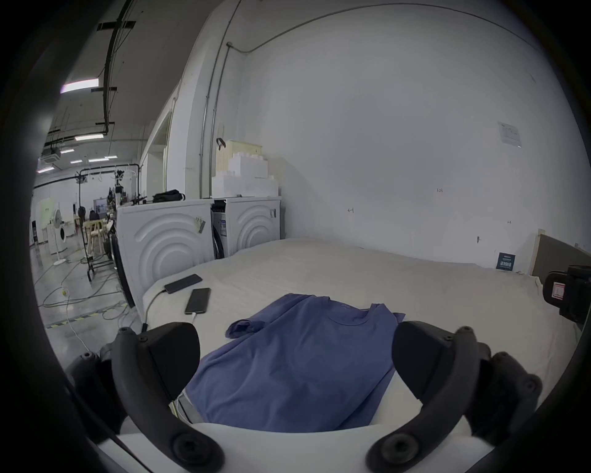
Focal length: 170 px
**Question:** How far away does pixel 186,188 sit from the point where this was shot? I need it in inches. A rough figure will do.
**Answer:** 60 in.

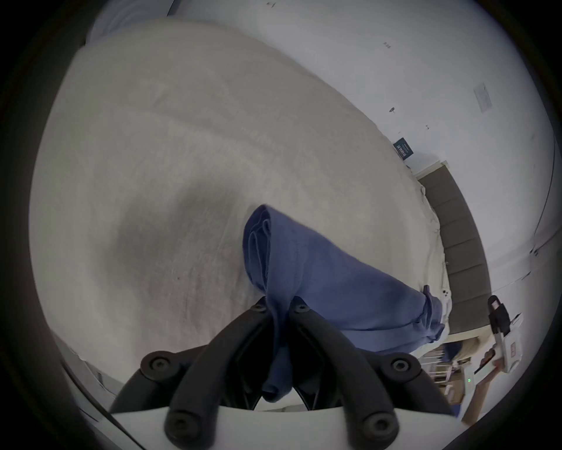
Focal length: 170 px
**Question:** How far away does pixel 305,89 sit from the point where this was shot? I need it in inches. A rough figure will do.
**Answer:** 14 in.

